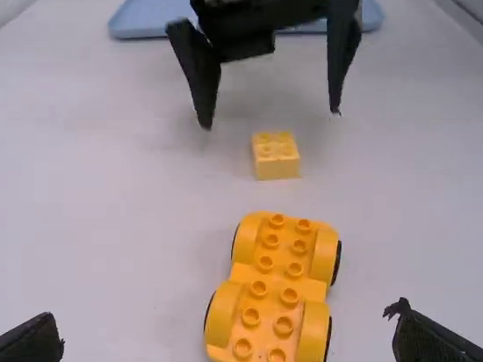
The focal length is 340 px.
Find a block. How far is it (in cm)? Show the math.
Position in the image: (275, 149)
Endpoints: (254, 157), (299, 154)
Span in the image = √((299 − 254)² + (157 − 154)²) = 45 px
Actual span ≈ 3.4 cm
Depth = focal length × actual span / span in the image = 340 × 3.4 / 45 = 25.7 cm
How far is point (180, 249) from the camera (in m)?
0.23
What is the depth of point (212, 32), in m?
0.28
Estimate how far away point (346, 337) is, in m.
0.18
